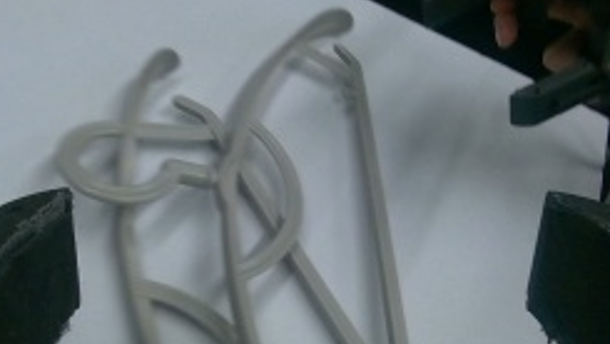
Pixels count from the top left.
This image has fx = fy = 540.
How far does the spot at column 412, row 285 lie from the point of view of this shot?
32.2cm
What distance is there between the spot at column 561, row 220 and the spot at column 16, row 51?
36.2cm
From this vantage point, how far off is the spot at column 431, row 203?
37.4cm
